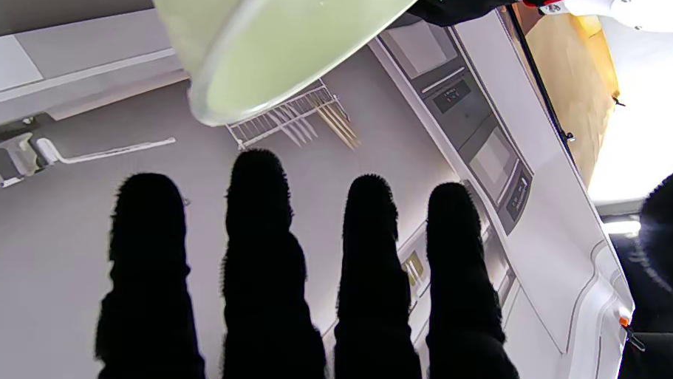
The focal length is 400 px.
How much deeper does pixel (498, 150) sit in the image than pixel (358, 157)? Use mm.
377
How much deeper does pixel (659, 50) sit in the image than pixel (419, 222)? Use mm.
2641
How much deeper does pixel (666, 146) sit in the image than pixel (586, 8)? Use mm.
3329
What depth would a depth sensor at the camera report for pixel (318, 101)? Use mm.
647
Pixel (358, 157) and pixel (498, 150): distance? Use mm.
541
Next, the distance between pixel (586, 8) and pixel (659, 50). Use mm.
4153
